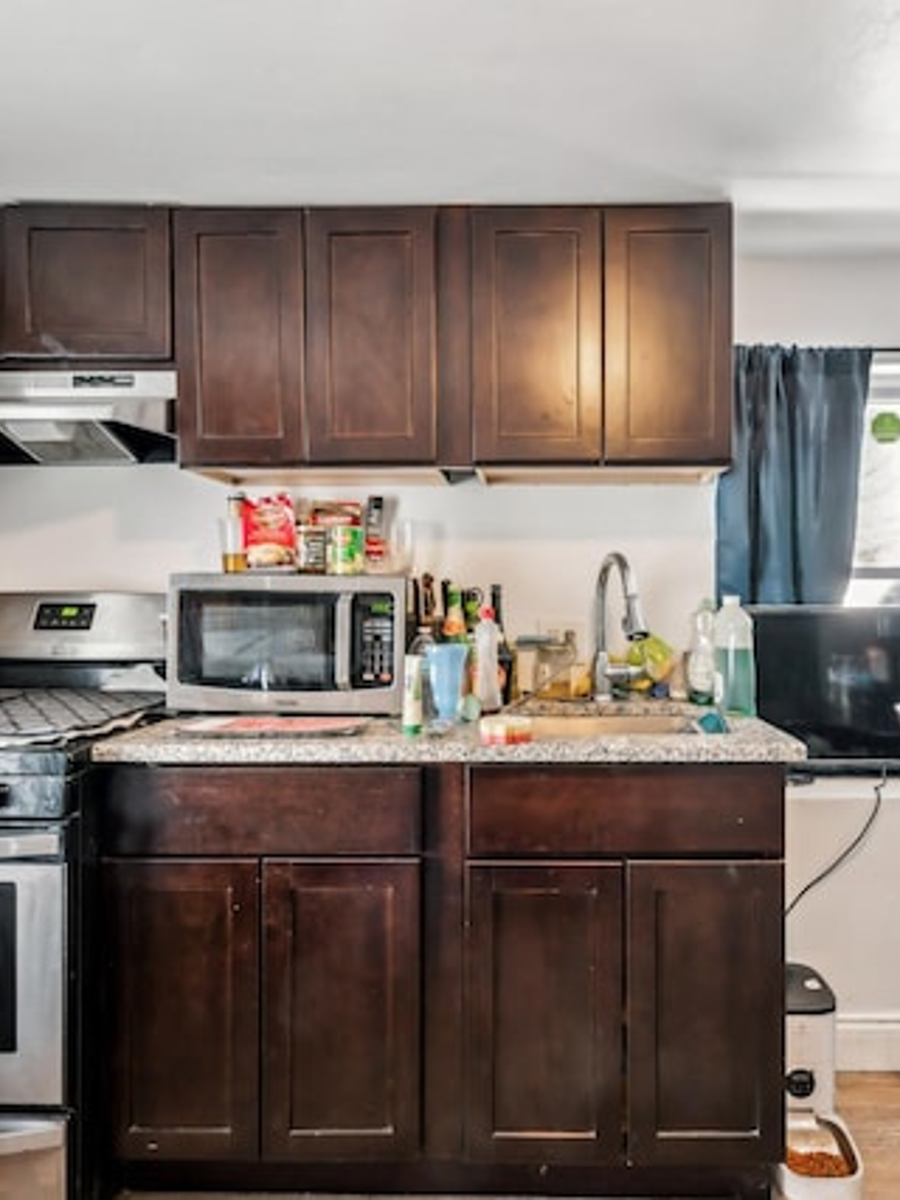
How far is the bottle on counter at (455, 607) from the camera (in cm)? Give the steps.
Edge pixels: (450, 580), (449, 641)
True size ≈ 16.7 cm
Apparent size = √((450 − 449)² + (641 − 580)²) = 61 px
Focal length ≈ 920 px
Depth = focal length × true size ÷ apparent size = 920 × 16.7 ÷ 61 = 251.9 cm
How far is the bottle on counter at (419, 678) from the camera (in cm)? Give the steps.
Edge pixels: (422, 624), (412, 732)
True size ≈ 26.6 cm
Apparent size = √((422 − 412)² + (732 − 624)²) = 108 px
Depth = focal length × true size ÷ apparent size = 920 × 26.6 ÷ 108 = 226.6 cm
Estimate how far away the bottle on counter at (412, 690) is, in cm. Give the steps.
Edge pixels: (413, 654), (412, 736)
True size ≈ 18.7 cm
Apparent size = √((413 − 412)² + (736 − 654)²) = 82 px
Depth = focal length × true size ÷ apparent size = 920 × 18.7 ÷ 82 = 209.8 cm
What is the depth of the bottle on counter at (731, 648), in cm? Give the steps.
Edge pixels: (732, 594), (736, 715)
True size ≈ 31.7 cm
Apparent size = √((736 − 732)² + (715 − 594)²) = 121 px
Depth = focal length × true size ÷ apparent size = 920 × 31.7 ÷ 121 = 241.0 cm
